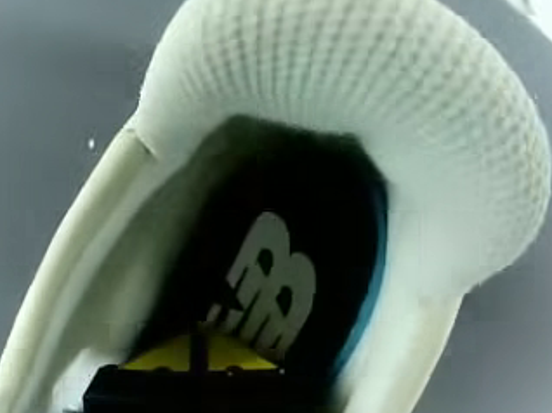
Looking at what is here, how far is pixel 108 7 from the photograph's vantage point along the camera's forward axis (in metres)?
0.133

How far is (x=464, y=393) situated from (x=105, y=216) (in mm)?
185

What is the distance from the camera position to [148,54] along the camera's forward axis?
0.445 ft

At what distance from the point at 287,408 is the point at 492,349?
138mm

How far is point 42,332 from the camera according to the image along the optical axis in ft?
0.193

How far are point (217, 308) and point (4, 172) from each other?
0.362 feet

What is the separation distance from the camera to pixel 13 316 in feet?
0.414

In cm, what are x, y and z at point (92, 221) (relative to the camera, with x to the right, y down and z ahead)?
(-3.4, 0.3, 6.3)

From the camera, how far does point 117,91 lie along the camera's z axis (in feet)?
0.439

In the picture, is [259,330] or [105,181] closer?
[105,181]

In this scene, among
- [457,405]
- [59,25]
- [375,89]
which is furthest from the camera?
[457,405]

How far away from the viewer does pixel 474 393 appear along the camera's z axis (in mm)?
154

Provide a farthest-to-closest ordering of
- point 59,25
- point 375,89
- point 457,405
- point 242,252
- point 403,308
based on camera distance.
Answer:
1. point 457,405
2. point 59,25
3. point 242,252
4. point 403,308
5. point 375,89

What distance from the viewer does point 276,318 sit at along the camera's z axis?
0.365ft

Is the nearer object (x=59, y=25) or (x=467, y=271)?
(x=467, y=271)

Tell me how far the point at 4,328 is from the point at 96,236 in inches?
4.63

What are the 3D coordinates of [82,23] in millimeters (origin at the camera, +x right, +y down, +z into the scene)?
(-83, -82, 131)

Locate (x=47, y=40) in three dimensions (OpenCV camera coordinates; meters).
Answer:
(-0.100, -0.076, 0.129)

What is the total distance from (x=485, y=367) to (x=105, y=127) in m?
0.214

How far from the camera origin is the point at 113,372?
2.98 inches

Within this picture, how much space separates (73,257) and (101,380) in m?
0.034

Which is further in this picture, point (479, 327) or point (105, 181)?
point (479, 327)

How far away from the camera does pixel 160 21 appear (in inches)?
5.37
